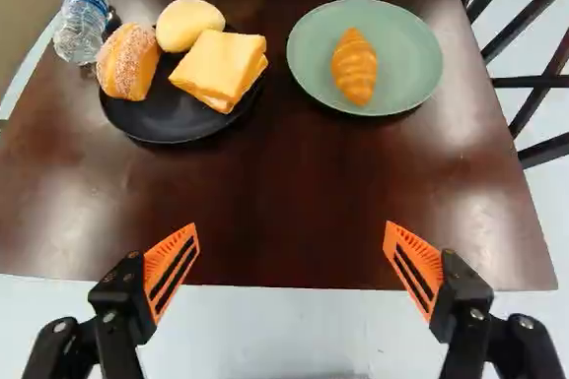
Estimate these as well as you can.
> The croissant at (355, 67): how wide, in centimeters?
6.5cm
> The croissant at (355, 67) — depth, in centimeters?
34.3cm
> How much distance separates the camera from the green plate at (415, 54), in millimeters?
393mm
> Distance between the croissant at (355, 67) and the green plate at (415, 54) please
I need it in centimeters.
13.4cm
